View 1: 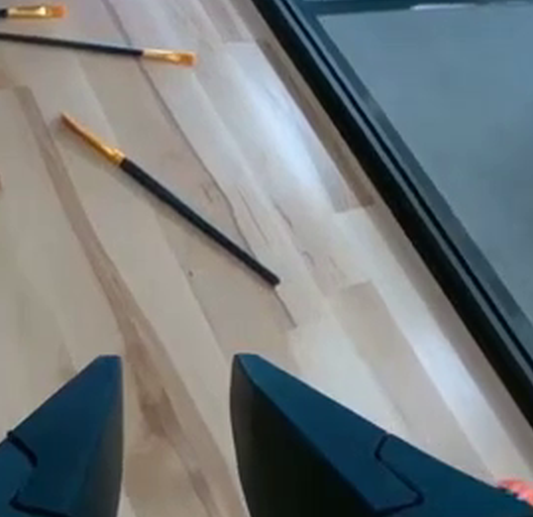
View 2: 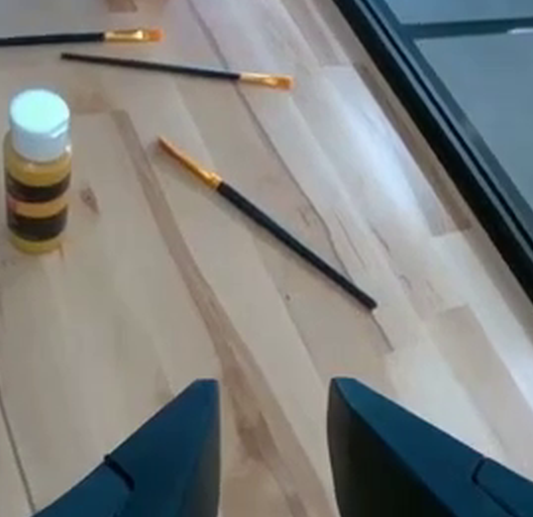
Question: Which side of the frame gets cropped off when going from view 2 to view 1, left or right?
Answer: left

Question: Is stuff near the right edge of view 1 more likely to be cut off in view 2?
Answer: yes

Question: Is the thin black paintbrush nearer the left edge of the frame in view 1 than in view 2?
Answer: yes

